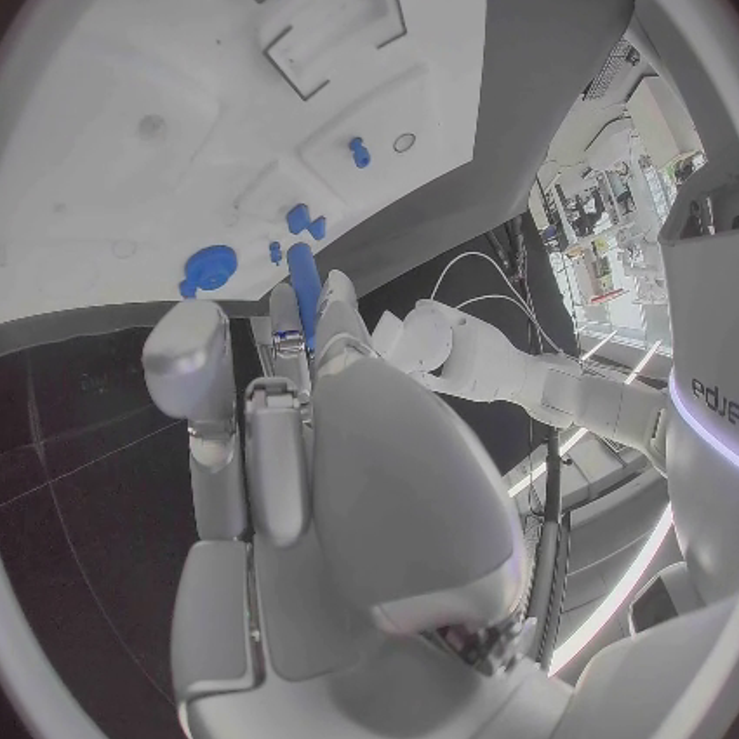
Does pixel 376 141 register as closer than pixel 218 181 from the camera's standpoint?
No

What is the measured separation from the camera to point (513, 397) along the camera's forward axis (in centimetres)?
37.0

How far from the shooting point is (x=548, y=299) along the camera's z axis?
1.05 metres

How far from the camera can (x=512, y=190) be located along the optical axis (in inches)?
14.74

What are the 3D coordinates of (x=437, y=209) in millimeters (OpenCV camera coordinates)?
(119, -225, 364)

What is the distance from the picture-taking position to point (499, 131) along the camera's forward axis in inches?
7.80

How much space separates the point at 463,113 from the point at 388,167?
0.296ft

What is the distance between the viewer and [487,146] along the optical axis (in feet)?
0.74

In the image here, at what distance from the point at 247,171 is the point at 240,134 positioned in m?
0.03

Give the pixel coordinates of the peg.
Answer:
(305, 284)

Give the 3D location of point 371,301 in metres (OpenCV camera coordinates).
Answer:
(0.006, -0.190, 0.803)

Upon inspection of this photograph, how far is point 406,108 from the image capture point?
143mm

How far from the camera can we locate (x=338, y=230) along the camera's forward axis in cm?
30.1

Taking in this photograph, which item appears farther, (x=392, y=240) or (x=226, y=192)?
(x=392, y=240)

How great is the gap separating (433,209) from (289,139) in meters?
0.29

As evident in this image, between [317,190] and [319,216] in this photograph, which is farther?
[319,216]

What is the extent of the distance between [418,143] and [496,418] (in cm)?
105.6

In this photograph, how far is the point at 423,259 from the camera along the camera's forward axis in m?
0.66
